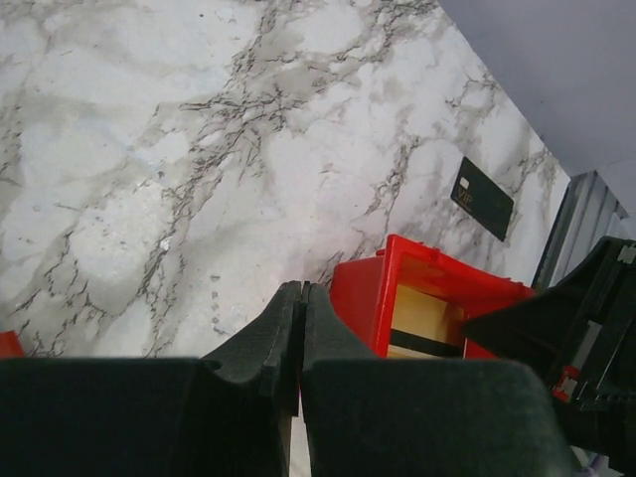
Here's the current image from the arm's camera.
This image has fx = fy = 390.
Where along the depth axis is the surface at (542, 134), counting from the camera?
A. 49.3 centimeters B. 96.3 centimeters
A. 49.3 centimeters
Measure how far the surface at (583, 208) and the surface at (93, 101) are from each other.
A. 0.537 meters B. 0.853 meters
A. 0.537 meters
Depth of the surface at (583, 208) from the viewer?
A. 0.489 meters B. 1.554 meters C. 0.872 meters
A. 0.489 meters
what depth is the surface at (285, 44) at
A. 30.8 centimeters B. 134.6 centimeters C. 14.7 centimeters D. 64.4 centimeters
A. 30.8 centimeters
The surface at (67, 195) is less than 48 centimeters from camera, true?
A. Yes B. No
A. Yes
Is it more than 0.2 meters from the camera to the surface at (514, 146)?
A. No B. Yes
B. Yes
